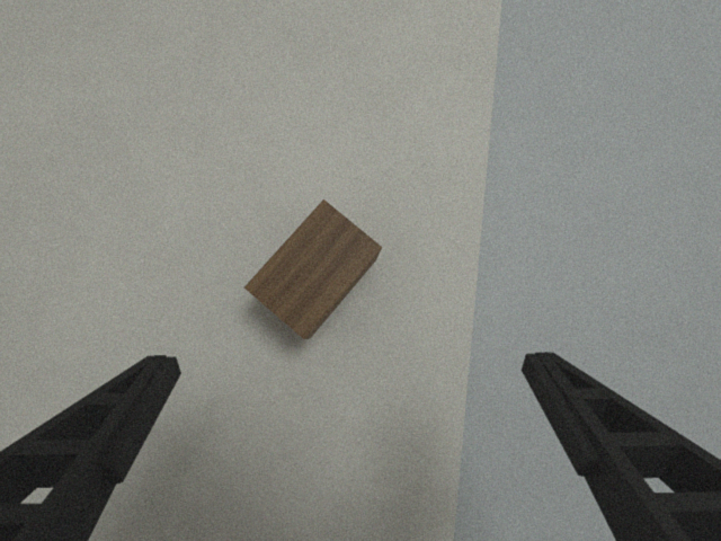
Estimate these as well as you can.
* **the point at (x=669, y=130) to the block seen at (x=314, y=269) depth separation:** 0.05 m
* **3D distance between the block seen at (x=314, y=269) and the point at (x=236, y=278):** 0.05 m
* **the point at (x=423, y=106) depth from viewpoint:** 0.19 m
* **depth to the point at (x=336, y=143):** 0.18 m
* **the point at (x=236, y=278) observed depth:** 0.17 m
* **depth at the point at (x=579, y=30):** 0.20 m
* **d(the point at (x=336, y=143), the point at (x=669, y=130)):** 0.17 m
